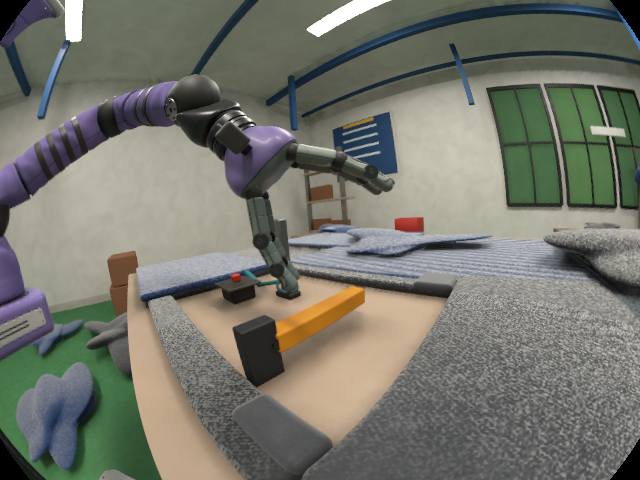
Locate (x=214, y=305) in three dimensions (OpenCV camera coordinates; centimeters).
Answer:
(-27.1, 16.8, 52.4)

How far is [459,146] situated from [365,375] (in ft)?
14.740

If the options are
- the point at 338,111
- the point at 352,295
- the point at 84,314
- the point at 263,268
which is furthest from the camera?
the point at 338,111

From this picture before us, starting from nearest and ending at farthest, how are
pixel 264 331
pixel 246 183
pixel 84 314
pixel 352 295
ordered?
pixel 246 183 → pixel 264 331 → pixel 352 295 → pixel 84 314

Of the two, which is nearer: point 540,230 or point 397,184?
point 540,230

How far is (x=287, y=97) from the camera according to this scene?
4.708 metres

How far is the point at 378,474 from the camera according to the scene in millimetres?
91

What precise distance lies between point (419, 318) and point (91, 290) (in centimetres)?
436.0

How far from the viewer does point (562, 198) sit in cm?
219.0

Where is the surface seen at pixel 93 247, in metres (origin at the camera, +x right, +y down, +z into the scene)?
(-3.611, 0.120, 2.327)

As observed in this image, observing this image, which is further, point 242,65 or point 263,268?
point 242,65

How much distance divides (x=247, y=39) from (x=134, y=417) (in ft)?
14.786

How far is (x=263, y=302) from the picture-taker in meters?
0.539

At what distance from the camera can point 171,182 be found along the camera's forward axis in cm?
334.5

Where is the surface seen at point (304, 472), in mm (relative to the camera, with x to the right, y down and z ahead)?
(-12, 175, 106)

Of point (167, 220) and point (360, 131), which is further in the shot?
point (360, 131)

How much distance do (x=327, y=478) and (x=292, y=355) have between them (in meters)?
0.223

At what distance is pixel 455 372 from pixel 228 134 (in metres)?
0.310

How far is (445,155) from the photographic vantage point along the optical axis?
11.980 ft

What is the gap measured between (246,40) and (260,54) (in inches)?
18.51

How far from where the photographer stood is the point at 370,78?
3997 mm

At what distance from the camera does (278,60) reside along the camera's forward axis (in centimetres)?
317.8

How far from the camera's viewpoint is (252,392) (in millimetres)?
200
